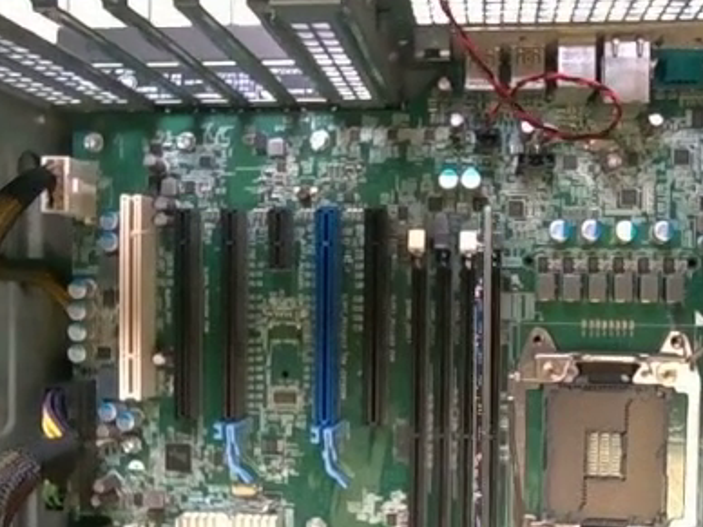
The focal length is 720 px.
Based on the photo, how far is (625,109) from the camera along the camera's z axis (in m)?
0.27

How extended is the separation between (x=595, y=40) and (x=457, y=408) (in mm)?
154

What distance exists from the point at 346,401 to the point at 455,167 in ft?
0.36

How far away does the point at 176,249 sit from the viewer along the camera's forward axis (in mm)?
310

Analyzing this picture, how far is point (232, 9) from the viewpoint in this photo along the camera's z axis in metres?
0.21

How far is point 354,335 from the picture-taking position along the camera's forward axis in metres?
0.30

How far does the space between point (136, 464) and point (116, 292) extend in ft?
0.25

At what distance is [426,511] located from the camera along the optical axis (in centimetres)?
29.4

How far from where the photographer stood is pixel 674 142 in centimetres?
28.4

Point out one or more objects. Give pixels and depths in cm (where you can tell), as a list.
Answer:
- ram (486,412)
- board (283,364): 31.1 cm
- socket (600,451): 28.2 cm

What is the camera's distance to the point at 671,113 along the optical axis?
285 millimetres

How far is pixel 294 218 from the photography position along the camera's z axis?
31.2 centimetres

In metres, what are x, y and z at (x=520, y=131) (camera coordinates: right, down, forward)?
(0.069, -0.053, 0.287)

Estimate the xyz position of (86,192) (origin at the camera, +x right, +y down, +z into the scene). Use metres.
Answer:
(-0.112, -0.029, 0.318)

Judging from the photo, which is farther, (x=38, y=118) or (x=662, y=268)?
(x=38, y=118)

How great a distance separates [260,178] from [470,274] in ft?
0.33

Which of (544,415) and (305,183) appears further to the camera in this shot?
(305,183)
